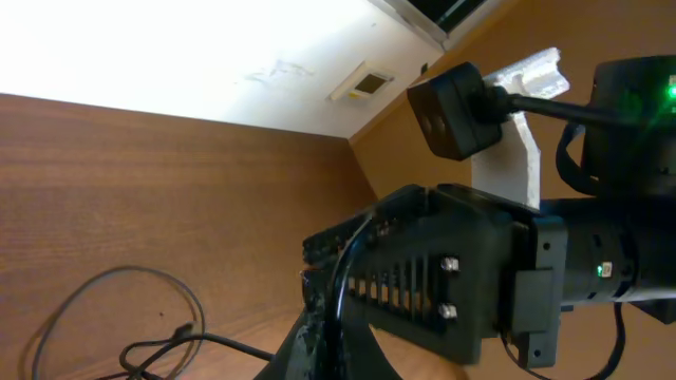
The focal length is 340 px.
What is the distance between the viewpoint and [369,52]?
720 millimetres

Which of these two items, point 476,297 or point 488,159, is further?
point 488,159

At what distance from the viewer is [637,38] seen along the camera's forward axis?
0.63 m

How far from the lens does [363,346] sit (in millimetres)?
65

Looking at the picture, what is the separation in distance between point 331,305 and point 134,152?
575mm

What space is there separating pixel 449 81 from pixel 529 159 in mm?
51

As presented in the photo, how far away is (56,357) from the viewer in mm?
364

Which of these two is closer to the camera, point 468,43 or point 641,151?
point 641,151

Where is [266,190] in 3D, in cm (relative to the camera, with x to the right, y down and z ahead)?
(-14.9, 0.0, 70.8)

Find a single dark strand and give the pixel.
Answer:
(337, 285)

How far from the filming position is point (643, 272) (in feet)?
0.53

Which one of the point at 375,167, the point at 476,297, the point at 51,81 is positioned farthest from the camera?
the point at 375,167

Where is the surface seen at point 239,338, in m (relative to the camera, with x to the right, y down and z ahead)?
(-0.149, 0.221, 0.510)

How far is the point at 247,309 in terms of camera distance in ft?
1.78

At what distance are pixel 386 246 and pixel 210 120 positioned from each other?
0.64 m

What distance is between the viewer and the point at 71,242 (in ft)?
1.40

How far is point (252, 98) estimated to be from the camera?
695mm
